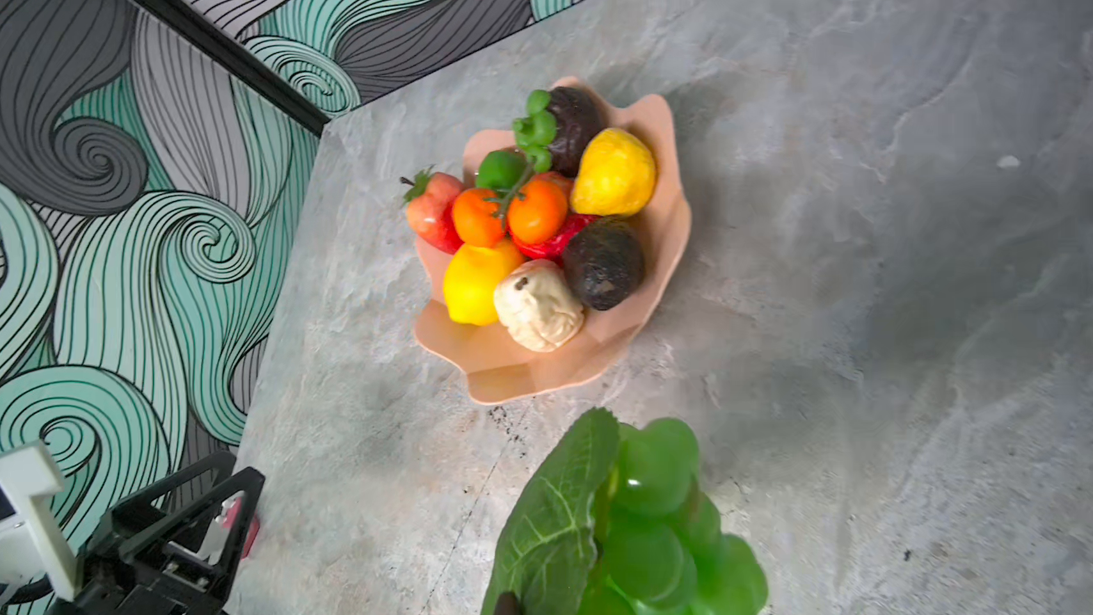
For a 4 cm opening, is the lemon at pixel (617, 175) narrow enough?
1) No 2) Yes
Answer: 1)
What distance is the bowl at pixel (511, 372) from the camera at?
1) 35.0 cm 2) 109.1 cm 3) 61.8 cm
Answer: 1)
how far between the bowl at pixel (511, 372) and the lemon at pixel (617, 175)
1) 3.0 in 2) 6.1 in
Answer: 2)
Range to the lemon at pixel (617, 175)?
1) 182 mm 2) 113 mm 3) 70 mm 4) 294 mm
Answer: 4)
